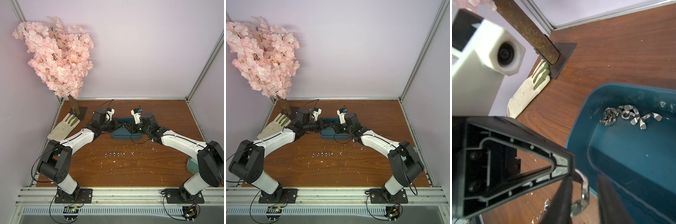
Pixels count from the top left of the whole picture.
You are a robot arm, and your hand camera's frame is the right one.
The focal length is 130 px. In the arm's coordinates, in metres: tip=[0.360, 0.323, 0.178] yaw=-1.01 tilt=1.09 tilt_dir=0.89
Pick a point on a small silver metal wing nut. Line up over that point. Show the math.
Small silver metal wing nut: pixel (585, 192)
Spot straight below the gripper: (629, 189)
Offset right in the picture ~ 0.002 m
Offset up in the picture ~ -0.005 m
Picture right, in the arm's axes = (cos(yaw), sin(yaw)) = (cos(-1.01), sin(-1.01)) = (0.532, -0.847)
Picture up, in the arm's axes = (-sin(yaw), cos(yaw)) = (0.847, 0.532)
Move = offset right * picture right + offset up * picture up = 0.002 * (0.532, -0.847) + (-0.005) * (0.847, 0.532) = (-0.003, -0.004) m
Goal = tip + move = (0.360, 0.323) + (-0.003, -0.004) = (0.357, 0.319) m
Distance to move = sqrt((-0.003)**2 + (-0.004)**2) = 0.005 m
Lined up before moving (within 0.02 m)? 0.005 < 0.02, so yes
